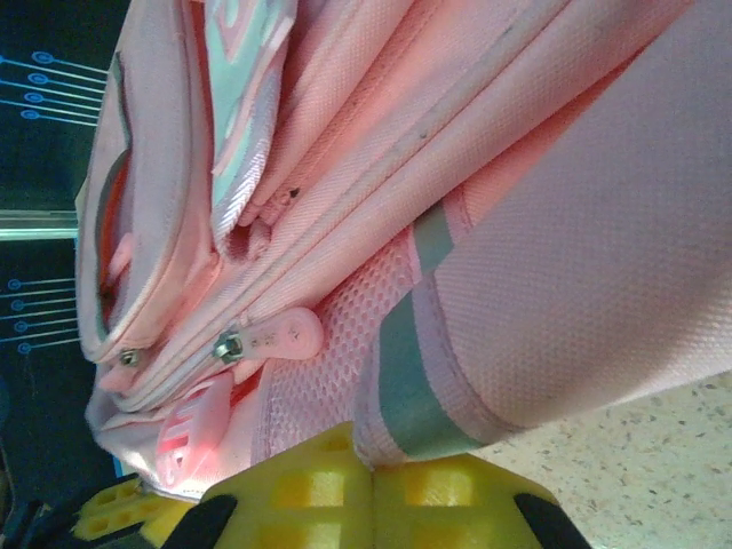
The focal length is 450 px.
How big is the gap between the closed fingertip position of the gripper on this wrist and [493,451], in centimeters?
14.2

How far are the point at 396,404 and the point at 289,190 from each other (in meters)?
0.091

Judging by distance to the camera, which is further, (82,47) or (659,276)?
(82,47)

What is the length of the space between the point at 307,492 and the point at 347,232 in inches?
2.66

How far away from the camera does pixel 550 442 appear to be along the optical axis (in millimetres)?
193

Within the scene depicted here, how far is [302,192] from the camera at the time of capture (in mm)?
140

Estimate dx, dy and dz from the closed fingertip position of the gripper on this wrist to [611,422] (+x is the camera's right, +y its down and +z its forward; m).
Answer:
(0.094, 0.022, 0.081)

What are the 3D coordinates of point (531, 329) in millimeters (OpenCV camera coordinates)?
(23, 7, 62)

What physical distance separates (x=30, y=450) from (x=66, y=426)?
5.7 centimetres

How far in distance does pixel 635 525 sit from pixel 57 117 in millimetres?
676

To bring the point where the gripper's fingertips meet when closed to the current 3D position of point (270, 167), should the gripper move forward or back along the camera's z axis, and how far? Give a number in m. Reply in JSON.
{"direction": "forward", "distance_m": 0.044}

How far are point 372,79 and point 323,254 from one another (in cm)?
5.0

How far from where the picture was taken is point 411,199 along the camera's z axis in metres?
0.108

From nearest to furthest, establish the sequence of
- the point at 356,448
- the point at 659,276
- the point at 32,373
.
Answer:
the point at 659,276, the point at 356,448, the point at 32,373

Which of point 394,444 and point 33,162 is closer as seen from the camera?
point 394,444

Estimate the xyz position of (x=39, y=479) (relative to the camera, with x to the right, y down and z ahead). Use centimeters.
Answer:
(-52.6, 32.1, 70.9)

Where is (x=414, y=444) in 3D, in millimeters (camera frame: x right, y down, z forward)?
(7, 26, 69)

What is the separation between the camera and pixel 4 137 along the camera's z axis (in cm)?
55.7

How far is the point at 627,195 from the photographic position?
0.058 m

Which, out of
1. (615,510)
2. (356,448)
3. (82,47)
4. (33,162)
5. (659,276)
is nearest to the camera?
(659,276)

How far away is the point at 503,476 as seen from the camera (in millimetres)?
68

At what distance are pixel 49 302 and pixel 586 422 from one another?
0.880 meters

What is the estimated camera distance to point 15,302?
2.446 ft

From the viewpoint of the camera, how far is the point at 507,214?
0.070 metres

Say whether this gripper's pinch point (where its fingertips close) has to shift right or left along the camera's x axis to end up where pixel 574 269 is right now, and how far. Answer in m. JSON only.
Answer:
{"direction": "right", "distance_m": 0.026}

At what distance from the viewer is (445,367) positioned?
67mm

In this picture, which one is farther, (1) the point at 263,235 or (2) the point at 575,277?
(1) the point at 263,235
